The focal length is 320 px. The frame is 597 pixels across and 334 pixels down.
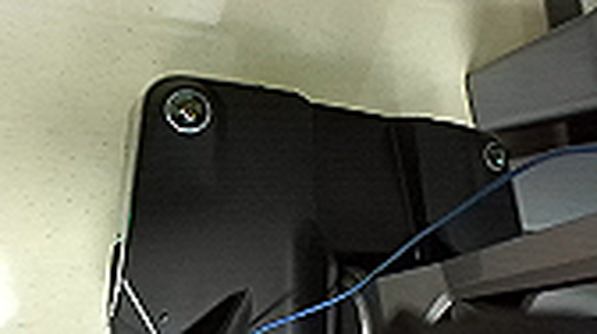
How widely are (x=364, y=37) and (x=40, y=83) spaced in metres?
0.767

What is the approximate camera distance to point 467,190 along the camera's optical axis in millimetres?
559

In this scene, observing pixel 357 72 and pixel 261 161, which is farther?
pixel 357 72

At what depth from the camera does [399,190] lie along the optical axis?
1.784ft

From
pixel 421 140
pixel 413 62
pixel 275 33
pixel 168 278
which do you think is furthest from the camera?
pixel 413 62

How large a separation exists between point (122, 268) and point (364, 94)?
723 mm

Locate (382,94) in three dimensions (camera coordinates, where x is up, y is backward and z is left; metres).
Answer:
(0.208, -0.914, -0.236)

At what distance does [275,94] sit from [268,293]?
0.872 feet

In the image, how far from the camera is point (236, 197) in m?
0.414

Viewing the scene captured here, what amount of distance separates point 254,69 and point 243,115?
14.55 inches

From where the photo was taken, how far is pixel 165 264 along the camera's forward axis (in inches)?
14.70

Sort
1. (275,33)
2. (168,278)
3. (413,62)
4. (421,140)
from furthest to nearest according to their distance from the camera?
(413,62) → (275,33) → (421,140) → (168,278)

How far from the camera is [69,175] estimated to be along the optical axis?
599mm

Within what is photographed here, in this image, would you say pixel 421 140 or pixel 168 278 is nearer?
pixel 168 278

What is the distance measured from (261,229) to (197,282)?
0.096 metres

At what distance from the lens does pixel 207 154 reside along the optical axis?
41.4 cm

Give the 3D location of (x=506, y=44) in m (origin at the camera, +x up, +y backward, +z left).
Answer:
(0.443, -1.161, -0.746)

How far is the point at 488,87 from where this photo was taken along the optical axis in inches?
38.92

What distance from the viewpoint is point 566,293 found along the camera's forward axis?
0.248 metres

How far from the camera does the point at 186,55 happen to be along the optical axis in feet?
2.326

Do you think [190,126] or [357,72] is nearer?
[190,126]

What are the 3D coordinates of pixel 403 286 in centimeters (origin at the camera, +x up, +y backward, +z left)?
(-11.5, -31.5, -10.2)

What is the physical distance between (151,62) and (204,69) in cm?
10.8
